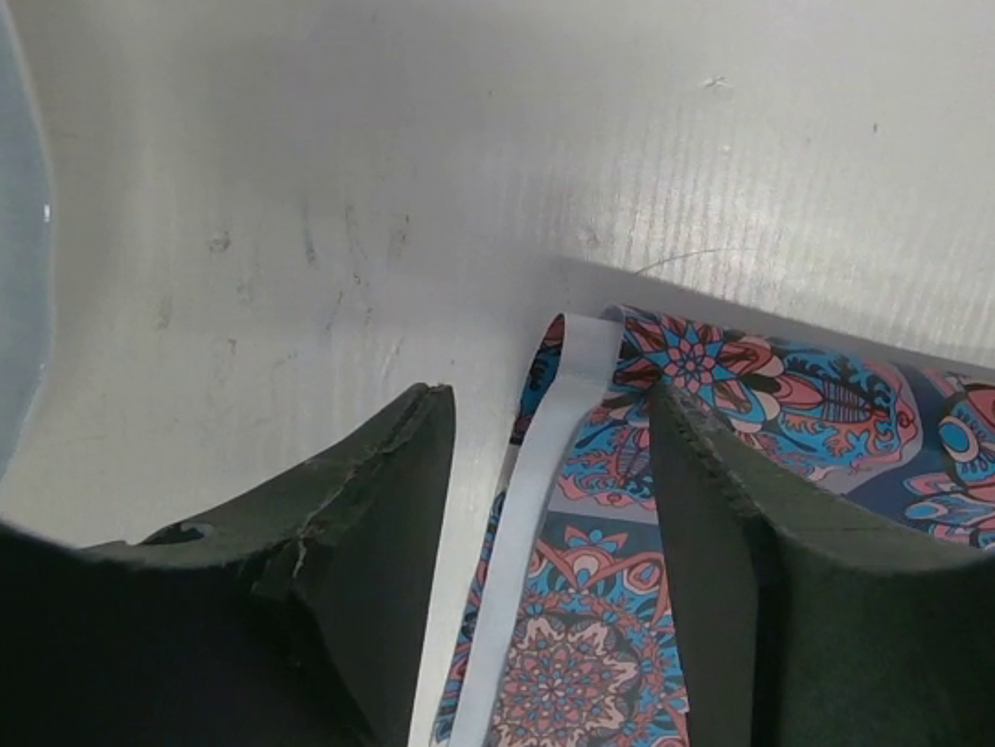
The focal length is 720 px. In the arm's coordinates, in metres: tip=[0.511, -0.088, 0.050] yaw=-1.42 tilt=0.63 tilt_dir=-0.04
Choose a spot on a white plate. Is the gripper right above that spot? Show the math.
White plate: pixel (4, 249)
Where the gripper would land: (540, 378)
Error right in the picture ≈ -0.103 m
Error up in the picture ≈ 0.034 m
Picture right, in the arm's axes = (cos(yaw), sin(yaw)) = (cos(-1.42), sin(-1.42)) = (0.150, -0.989)
Picture up, in the arm's axes = (-sin(yaw), cos(yaw)) = (0.989, 0.150)
Move = error right × picture right + error up × picture up = -0.103 × (0.150, -0.989) + 0.034 × (0.989, 0.150) = (0.018, 0.107) m
New position = tip + move = (0.511, -0.088) + (0.018, 0.107) = (0.529, 0.019) m
Distance to move = √(0.018² + 0.107²) = 0.109 m
Lined up (within 0.02 m)? 0.109 ≥ 0.02, so no
